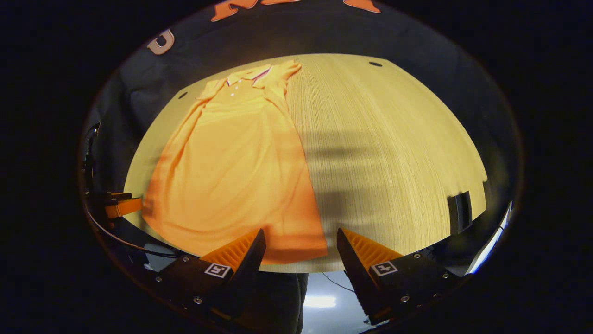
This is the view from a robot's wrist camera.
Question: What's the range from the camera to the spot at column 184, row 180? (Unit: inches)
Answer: 8.1

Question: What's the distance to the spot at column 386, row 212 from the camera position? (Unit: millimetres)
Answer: 154

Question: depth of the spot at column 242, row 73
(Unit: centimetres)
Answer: 38.3

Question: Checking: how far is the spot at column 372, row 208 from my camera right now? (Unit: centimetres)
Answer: 15.9

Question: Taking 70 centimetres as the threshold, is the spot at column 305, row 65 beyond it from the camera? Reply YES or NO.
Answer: NO

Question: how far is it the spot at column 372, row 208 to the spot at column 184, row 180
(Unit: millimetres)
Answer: 294

